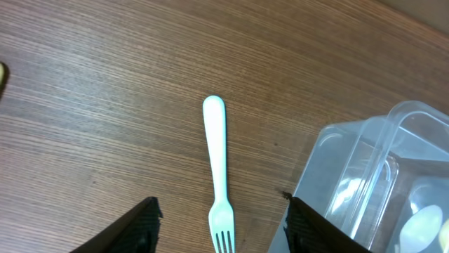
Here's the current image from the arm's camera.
Q: Answer left or right: which side of the hand is the spoon at pixel (419, 230) on in the photo?
A: right
Q: In this gripper-camera view, which is farther from the fingertips: the container at pixel (363, 147) or the fork at pixel (220, 213)?
A: the container
